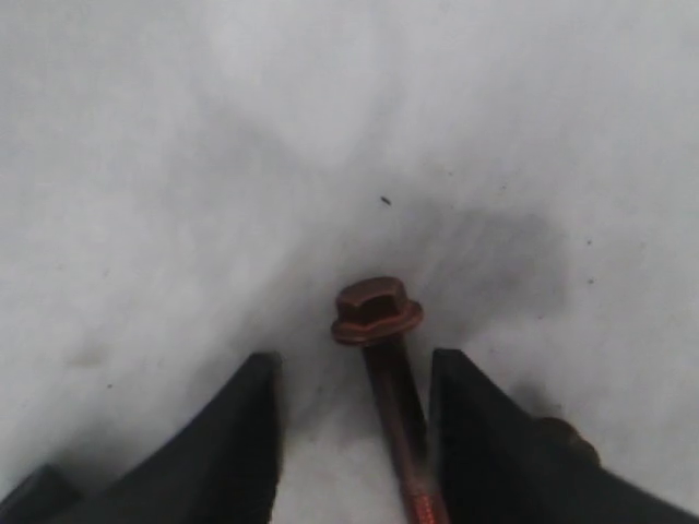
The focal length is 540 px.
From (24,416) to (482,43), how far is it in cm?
12.9

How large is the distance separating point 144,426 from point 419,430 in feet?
0.20

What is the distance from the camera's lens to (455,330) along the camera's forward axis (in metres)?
0.13

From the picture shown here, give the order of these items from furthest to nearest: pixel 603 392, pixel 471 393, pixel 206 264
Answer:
1. pixel 603 392
2. pixel 206 264
3. pixel 471 393

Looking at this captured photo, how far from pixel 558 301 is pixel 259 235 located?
76mm

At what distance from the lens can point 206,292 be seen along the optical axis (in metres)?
0.12

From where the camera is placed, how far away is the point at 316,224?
0.399ft

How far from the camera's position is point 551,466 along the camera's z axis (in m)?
0.07

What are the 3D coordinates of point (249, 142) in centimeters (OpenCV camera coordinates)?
(-2.2, -2.1, 11.8)

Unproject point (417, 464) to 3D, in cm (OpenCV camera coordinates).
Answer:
(1.5, 5.0, 12.1)

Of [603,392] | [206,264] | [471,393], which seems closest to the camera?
[471,393]

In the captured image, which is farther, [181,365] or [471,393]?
[181,365]

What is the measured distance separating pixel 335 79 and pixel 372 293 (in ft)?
0.16

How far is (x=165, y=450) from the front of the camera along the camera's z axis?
79 millimetres

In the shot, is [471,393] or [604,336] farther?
[604,336]

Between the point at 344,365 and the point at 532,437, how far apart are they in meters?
0.05

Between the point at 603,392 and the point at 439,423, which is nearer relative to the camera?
the point at 439,423

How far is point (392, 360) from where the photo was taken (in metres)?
0.12

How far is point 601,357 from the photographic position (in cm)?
13.9

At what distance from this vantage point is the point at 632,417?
0.467 feet

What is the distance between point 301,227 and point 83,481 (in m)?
0.07

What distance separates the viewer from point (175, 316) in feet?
0.38

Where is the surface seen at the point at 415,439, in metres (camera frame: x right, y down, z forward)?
(0.015, 0.045, 0.121)
